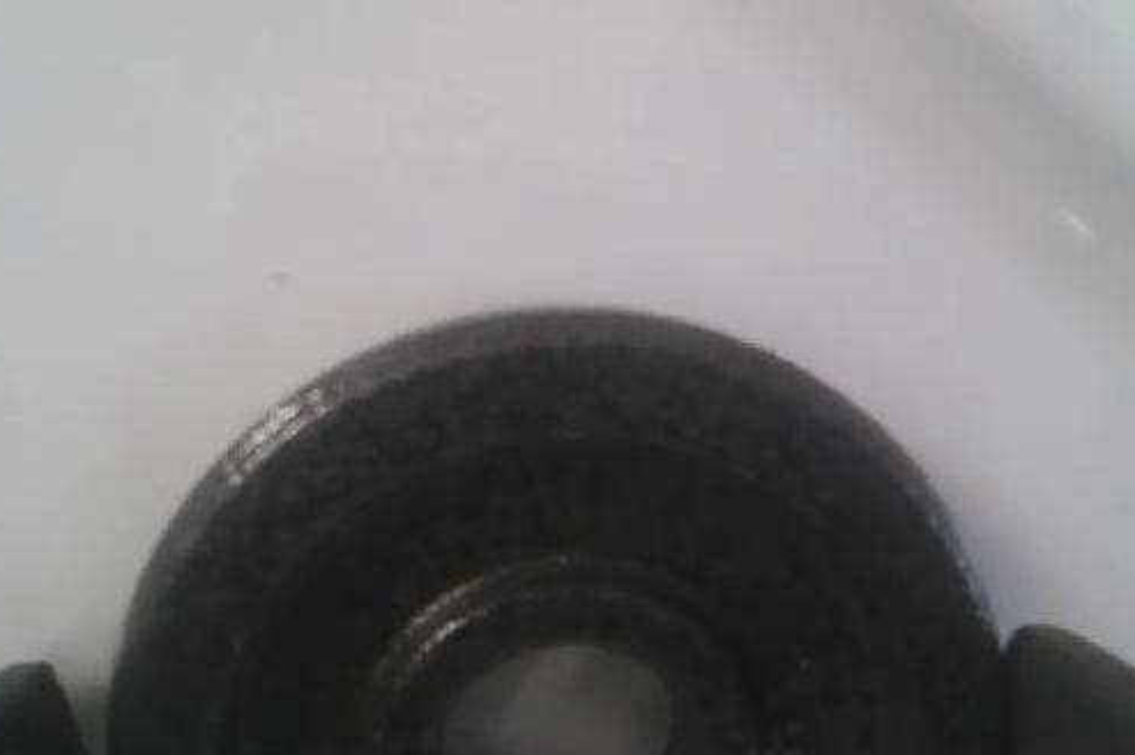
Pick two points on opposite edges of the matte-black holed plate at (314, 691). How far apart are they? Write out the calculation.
True size ≈ 8.1 cm
Edges: (109, 708), (993, 708)
Apparent size = 993 − 109 = 884 px
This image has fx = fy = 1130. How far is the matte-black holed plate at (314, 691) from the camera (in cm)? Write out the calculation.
Distance = focal length × true size / apparent size = 1130 × 8.1 / 884 = 10.4 cm
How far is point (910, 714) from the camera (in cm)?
10.5
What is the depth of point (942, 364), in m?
0.116
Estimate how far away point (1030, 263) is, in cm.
11.4
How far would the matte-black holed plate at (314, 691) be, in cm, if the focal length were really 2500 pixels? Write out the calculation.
Distance = focal length × true size / apparent size = 2500 × 8.1 / 884 = 22.9 cm
